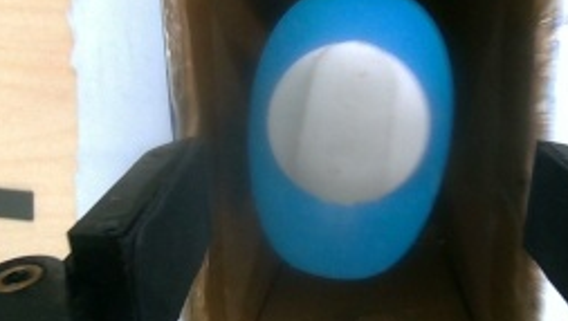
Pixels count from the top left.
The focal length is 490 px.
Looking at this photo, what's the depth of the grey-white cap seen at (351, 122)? 10.6 cm.
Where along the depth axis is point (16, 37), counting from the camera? 33.4 cm.
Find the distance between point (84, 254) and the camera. 6.9 cm.
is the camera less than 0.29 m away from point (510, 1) Yes.
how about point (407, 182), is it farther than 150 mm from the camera No.
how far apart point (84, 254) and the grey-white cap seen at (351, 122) 5.9 cm.
